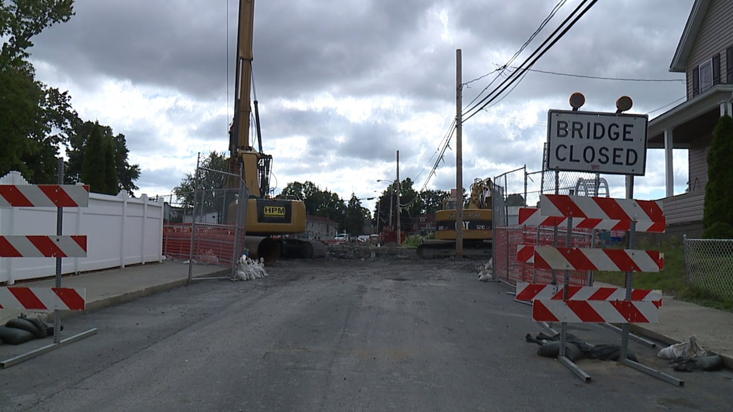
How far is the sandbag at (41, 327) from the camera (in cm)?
760.5
